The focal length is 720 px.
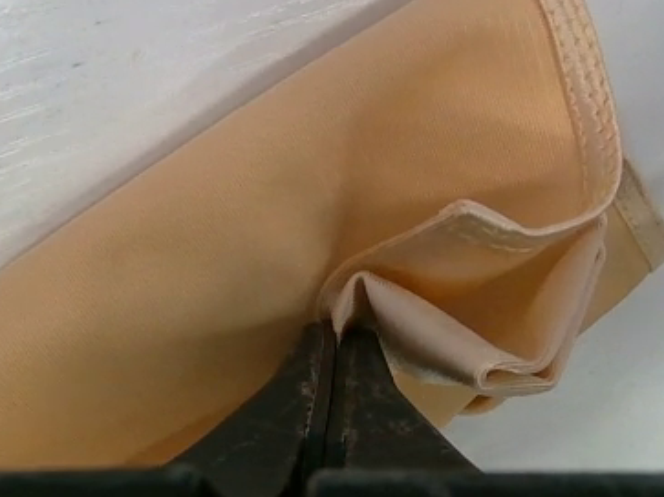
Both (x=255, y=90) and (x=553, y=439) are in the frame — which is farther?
(x=553, y=439)

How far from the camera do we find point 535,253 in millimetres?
145

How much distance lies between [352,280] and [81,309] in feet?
0.17

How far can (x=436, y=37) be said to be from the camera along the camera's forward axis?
0.456 feet

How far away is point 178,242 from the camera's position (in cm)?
13.9

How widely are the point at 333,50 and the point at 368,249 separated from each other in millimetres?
40

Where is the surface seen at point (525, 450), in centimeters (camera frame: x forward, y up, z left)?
(19.9, -5.7, -5.5)

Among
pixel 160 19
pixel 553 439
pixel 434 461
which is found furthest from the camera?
pixel 553 439

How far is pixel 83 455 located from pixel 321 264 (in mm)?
64

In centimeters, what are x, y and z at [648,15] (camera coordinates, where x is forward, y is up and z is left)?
(16.0, 5.3, -7.2)

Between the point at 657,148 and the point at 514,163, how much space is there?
55 mm

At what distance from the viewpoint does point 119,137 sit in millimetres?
137

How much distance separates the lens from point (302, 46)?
14.1 cm

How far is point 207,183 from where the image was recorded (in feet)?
0.45

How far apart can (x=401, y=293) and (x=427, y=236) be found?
12 millimetres

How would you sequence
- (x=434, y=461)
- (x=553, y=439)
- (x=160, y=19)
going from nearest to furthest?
1. (x=434, y=461)
2. (x=160, y=19)
3. (x=553, y=439)

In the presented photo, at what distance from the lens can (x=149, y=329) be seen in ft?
0.47

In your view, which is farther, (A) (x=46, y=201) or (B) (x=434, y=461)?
(A) (x=46, y=201)

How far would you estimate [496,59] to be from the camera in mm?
140

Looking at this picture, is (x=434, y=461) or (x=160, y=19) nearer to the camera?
(x=434, y=461)

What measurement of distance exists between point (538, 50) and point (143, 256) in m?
0.09

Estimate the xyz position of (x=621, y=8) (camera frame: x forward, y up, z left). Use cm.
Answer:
(15.7, 5.4, -6.5)

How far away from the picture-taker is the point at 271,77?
14.1cm
